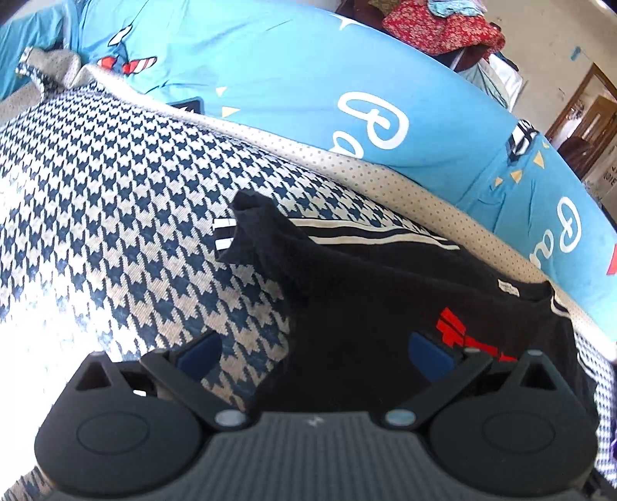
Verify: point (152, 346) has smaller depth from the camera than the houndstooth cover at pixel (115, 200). Yep.
